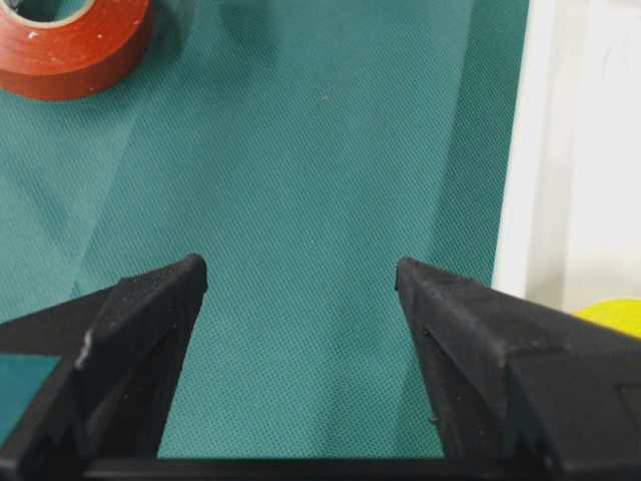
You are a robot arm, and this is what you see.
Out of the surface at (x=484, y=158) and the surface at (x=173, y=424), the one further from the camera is the surface at (x=484, y=158).
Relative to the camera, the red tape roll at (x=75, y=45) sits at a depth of 9 in.
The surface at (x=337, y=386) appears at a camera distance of 9 in.
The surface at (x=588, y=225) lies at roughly 10 in from the camera.
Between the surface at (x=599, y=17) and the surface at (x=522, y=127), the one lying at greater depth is the surface at (x=599, y=17).
